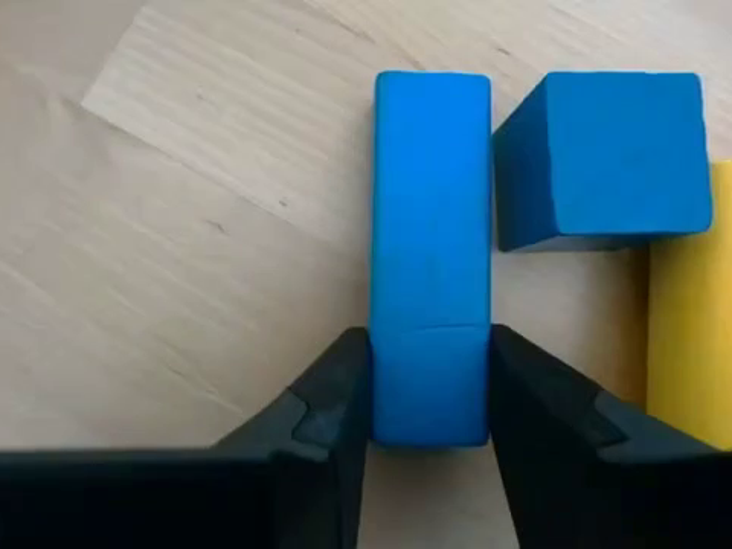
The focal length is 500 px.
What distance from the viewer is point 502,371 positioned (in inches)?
3.42

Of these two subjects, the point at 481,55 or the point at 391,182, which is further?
the point at 481,55

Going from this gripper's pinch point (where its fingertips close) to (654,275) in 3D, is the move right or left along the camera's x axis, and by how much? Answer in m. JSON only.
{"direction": "right", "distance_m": 0.045}

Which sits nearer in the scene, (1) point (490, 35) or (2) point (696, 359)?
(2) point (696, 359)

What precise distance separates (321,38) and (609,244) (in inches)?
2.85

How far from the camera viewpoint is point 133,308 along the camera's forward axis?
0.328 ft

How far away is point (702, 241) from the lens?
88mm

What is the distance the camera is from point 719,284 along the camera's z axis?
0.085m

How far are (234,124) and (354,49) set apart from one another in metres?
0.030

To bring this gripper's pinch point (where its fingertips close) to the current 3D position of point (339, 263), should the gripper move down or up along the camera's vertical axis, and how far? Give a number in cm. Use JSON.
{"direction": "up", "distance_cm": 2.1}

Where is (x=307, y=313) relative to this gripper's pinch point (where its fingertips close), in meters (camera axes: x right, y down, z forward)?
(-0.025, -0.011, -0.007)

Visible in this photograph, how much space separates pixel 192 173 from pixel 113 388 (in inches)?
1.81

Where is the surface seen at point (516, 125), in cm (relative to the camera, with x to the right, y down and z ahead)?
(2.8, -2.8, 9.1)

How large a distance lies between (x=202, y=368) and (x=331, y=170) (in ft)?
0.159

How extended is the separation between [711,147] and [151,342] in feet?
0.419

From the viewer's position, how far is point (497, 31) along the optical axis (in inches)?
4.20

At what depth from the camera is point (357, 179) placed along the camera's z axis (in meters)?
0.104

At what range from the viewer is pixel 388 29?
4.15 inches

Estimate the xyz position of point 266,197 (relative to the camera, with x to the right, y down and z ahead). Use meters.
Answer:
(-0.021, -0.016, 0.102)

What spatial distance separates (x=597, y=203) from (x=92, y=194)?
0.095 metres

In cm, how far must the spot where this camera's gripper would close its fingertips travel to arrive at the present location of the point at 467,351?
2.5

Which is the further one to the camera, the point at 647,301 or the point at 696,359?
the point at 647,301

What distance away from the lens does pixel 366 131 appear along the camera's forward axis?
0.104 metres

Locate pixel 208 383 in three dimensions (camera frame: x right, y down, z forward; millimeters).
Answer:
(-32, 22, 100)

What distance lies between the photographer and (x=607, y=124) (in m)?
0.080
